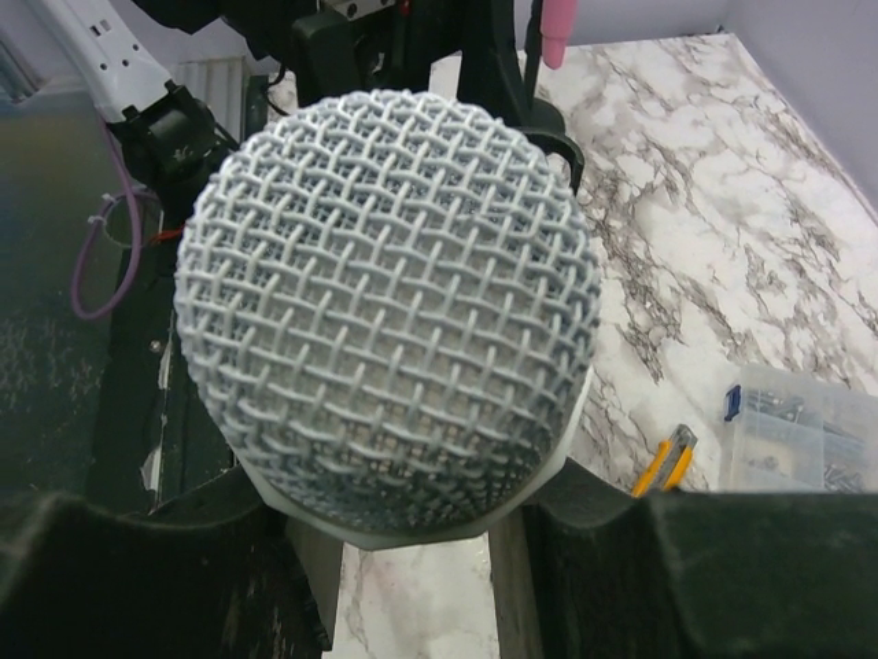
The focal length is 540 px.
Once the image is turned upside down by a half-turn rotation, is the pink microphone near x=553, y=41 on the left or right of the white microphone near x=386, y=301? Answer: left
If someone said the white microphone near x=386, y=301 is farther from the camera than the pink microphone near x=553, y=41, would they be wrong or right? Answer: wrong
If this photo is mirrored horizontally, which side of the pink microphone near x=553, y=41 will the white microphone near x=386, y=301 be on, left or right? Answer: right
